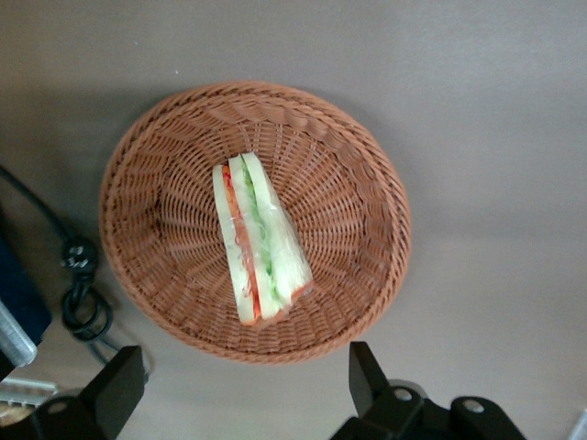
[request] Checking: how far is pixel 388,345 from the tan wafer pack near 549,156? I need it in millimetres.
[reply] Not in this picture.
[request] What's the range from the camera to the basket near 362,196? I need it in millimetres.
[reply] About 344 mm.
